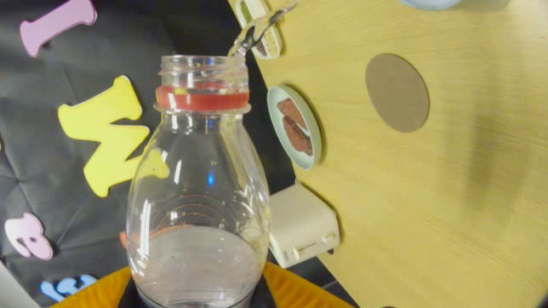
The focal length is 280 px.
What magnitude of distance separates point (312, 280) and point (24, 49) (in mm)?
1434

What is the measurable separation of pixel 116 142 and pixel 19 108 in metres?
0.417

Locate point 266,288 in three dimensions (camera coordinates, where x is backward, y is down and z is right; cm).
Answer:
(-11.0, 6.7, 0.1)

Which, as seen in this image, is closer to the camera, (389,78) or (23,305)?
(389,78)

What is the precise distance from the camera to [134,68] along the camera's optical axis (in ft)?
2.336

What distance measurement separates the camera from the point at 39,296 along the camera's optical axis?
2.698ft

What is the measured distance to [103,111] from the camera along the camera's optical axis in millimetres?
725

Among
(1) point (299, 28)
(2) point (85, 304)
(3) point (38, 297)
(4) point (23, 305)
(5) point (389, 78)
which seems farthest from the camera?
(4) point (23, 305)

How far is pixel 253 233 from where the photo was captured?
10.0 centimetres

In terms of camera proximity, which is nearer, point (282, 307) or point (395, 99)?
point (282, 307)

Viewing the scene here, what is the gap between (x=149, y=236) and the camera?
0.088 m

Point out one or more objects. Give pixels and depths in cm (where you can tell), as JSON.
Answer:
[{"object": "round brown coaster", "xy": [396, 92], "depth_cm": 33.1}, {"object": "clear plastic bottle", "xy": [196, 203]}]

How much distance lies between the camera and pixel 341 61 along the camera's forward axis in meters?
0.407

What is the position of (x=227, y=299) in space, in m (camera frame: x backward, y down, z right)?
(-0.098, 0.067, -0.014)

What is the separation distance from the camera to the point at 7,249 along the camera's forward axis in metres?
0.744

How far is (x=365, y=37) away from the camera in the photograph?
0.330m

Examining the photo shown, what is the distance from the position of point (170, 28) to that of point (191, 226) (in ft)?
2.660

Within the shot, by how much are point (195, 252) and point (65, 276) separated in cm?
125.3
